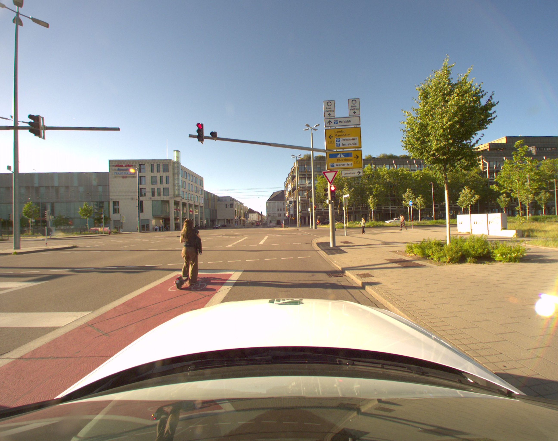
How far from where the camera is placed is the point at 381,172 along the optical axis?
183 feet

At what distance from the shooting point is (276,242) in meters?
14.2

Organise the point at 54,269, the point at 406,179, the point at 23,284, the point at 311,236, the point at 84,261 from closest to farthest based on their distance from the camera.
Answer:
1. the point at 23,284
2. the point at 54,269
3. the point at 84,261
4. the point at 311,236
5. the point at 406,179

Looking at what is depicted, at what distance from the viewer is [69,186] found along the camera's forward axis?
59.6 m

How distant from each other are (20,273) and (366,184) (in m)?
61.4

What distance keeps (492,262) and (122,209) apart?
75.7m

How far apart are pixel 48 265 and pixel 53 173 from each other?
77.9 metres

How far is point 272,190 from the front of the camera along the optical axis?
122 feet

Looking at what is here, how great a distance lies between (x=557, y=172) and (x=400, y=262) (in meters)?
92.5

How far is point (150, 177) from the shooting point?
6129 cm

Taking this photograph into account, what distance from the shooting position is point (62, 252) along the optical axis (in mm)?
11331

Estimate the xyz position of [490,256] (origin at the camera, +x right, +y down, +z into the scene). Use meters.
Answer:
(6.28, 1.10, 6.31)

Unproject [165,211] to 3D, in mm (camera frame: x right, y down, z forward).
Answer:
(-36001, -2316, 63725)

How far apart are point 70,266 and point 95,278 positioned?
2791 millimetres

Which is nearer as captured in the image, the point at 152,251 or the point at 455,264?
the point at 455,264

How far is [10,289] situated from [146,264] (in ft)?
10.1

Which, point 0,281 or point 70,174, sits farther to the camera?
point 70,174

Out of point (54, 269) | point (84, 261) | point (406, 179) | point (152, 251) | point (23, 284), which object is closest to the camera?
point (23, 284)

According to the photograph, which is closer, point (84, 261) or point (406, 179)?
point (84, 261)

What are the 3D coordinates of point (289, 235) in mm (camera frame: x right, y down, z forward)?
(690, 1552, 20910)

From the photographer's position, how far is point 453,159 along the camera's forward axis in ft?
24.0

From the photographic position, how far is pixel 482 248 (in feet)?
20.9

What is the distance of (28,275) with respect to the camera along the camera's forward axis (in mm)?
6135
